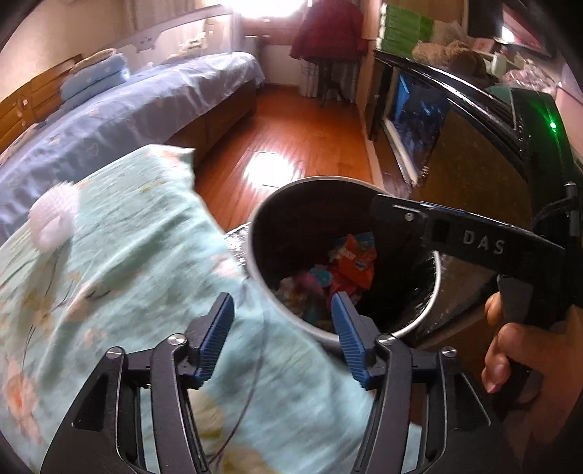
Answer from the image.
For the point at (322,127) and the point at (212,128), how much farther from the camera is the first?
A: 863 millimetres
B: 419 millimetres
C: 1779 millimetres
B
What's the depth to the point at (351,226)?
A: 110 millimetres
B: 66 millimetres
C: 300 millimetres
D: 182 millimetres
C
I want the depth gap: how far behind the point at (139,284) is the point at (100,167)?
A: 274 millimetres
B: 183 millimetres
C: 122 millimetres
A
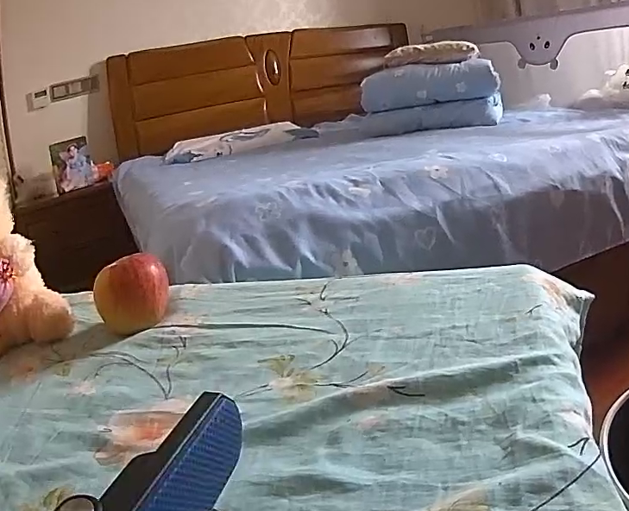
For the point at (210,112) and the point at (480,65), how much farther from the camera is the first?
A: 1772 millimetres
B: 826 millimetres
B
What's the depth to the point at (582,391)?
A: 734 millimetres
B: 153 millimetres
C: 1607 millimetres
D: 335 millimetres
D
I want the depth gap: how far behind the point at (22,232) is the point at (111,135)?
A: 240 millimetres
B: 397 millimetres
C: 145 millimetres
D: 87 millimetres
B
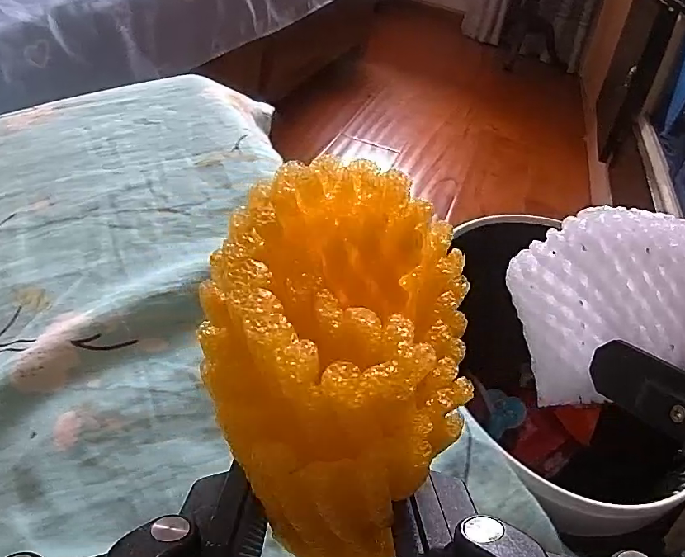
For the point at (530,212) and the point at (246,396), how much farther from the camera is the first?
A: 3616 millimetres
B: 2001 millimetres
C: 613 millimetres
D: 1107 millimetres
D
What's the depth to the point at (145,227)?
A: 237 millimetres
B: 406 millimetres
C: 696 millimetres
A
I want the depth gap: how far behind the point at (16,218) is the point at (181,156)?
A: 28 millimetres
B: 49 millimetres
B
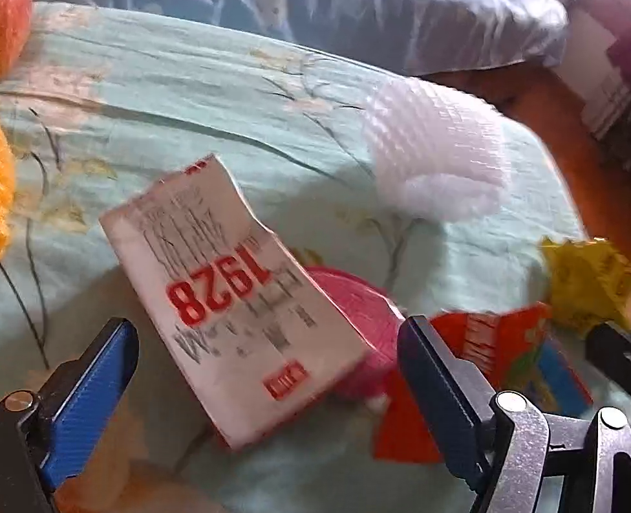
For the point at (18,19) and the point at (234,378), how much farther from the camera is the first?
A: 77 millimetres
B: 42 millimetres
B
What's the depth to the point at (192,435)?
A: 15 millimetres
B: 117 millimetres
C: 30 millimetres
D: 60 millimetres
B
I want the depth gap: how far behind the point at (251,256) is the point at (326,191)?
A: 76 millimetres
B: 36 millimetres
A
